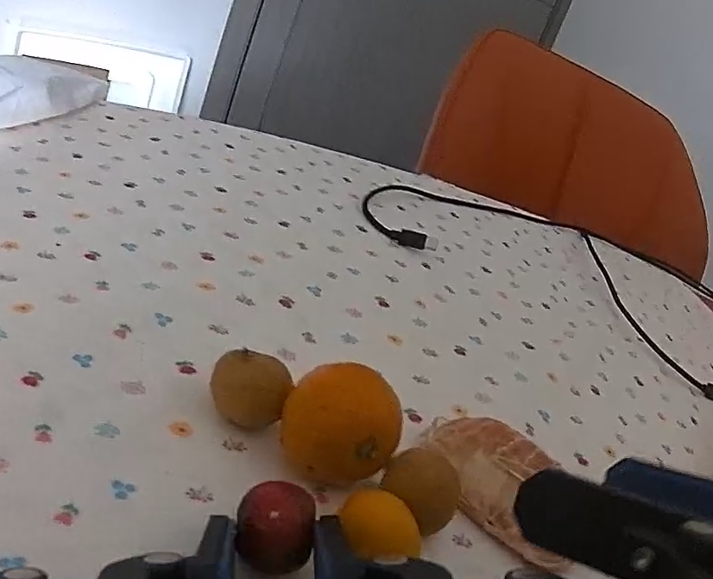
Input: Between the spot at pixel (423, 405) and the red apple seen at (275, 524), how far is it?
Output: 0.135 metres
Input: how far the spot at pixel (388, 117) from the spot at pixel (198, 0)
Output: 0.618 metres
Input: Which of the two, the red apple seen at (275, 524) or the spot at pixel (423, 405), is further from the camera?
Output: The spot at pixel (423, 405)
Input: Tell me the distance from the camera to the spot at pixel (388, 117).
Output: 1.789 metres
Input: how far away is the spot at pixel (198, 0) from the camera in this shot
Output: 1.517 metres
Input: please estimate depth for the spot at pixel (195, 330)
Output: 0.249 metres
